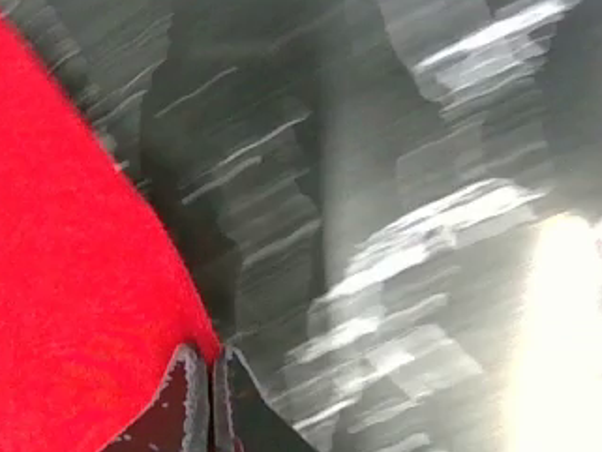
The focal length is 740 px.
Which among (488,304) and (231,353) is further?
(488,304)

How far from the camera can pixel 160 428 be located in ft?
0.317

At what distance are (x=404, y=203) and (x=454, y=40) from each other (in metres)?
0.035

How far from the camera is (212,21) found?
15.2 centimetres

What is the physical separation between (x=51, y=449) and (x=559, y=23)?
142 millimetres

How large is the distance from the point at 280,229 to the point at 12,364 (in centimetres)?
6.6

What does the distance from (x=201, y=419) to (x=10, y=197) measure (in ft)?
0.243

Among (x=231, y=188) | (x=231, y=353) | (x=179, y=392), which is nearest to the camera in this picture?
(x=179, y=392)

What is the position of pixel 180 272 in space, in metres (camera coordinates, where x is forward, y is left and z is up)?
(0.157, 0.026, -0.010)

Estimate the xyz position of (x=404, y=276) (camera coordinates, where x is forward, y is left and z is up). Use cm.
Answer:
(16.6, -2.2, -1.1)

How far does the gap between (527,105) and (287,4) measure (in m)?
0.055

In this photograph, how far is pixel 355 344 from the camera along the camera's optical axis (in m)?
0.167

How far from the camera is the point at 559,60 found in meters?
0.162

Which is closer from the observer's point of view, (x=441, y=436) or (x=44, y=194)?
(x=44, y=194)

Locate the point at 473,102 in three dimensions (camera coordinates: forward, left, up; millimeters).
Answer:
(161, -36, 26)

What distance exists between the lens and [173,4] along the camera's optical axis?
15.0 cm

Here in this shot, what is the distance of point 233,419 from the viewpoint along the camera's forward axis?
0.101 meters

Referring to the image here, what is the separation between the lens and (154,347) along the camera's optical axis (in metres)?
0.157

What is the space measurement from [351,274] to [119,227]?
52mm

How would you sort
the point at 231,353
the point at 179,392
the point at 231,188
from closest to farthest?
1. the point at 179,392
2. the point at 231,353
3. the point at 231,188

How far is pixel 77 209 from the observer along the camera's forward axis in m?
0.152

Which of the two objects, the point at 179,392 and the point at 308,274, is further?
the point at 308,274

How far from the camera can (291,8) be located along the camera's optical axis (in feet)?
0.504
